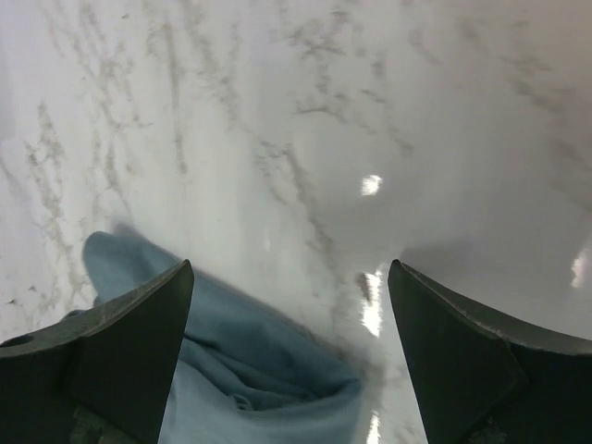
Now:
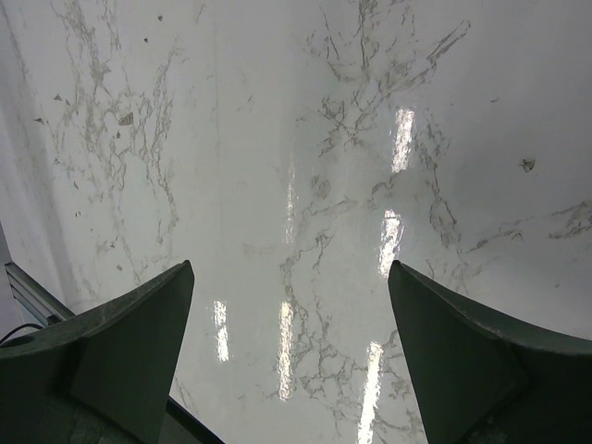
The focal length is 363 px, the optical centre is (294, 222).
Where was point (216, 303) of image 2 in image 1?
out of view
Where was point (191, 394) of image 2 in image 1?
out of view
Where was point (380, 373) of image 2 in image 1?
out of view
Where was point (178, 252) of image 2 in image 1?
out of view
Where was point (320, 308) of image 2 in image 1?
out of view
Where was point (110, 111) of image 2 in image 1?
hidden
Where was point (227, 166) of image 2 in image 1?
hidden
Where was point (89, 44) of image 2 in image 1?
[66, 255]
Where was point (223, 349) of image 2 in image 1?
out of view
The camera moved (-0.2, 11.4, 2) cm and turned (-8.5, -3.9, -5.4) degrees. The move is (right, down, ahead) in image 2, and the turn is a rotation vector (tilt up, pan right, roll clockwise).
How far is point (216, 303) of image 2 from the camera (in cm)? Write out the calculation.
In image 1: out of view, so can't triangulate
Estimated depth ≈ 29.2 cm
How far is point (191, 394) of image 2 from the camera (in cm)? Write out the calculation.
In image 1: out of view, so can't triangulate
Estimated depth ≈ 36.8 cm
